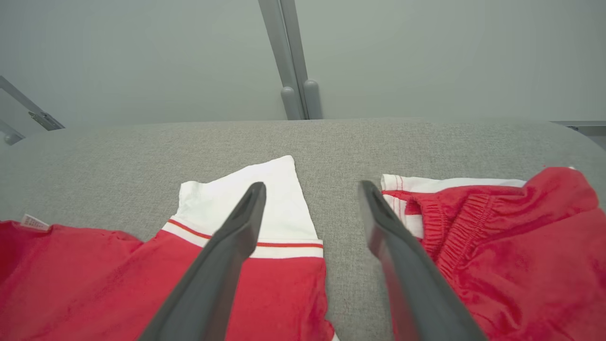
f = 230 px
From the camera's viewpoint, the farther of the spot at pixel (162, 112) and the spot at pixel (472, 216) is the spot at pixel (162, 112).
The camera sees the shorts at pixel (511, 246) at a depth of 15.4 centimetres.
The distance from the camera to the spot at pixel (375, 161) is 25.8 centimetres.
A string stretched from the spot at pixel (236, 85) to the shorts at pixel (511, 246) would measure 62.1 centimetres.
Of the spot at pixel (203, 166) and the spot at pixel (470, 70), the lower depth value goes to the spot at pixel (203, 166).
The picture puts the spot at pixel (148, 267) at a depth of 20.2 centimetres.
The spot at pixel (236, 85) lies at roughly 61.5 centimetres from the camera.
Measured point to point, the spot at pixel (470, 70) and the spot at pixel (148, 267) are 66.6 centimetres apart.
